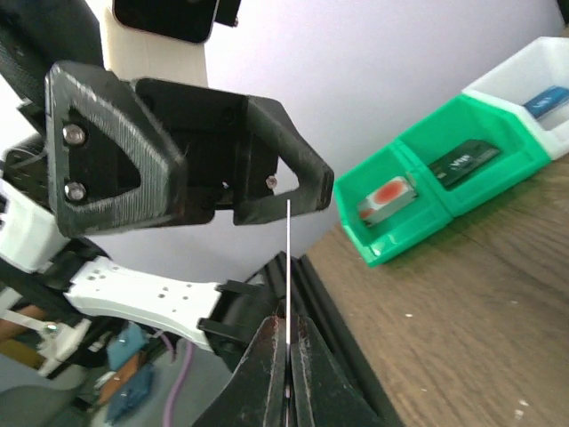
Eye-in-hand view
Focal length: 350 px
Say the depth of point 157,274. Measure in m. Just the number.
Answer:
0.695
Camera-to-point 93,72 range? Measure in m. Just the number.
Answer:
0.122
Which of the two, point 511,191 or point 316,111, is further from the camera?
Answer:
point 316,111
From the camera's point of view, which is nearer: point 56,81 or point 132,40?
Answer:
point 56,81
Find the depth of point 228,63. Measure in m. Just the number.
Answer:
0.583
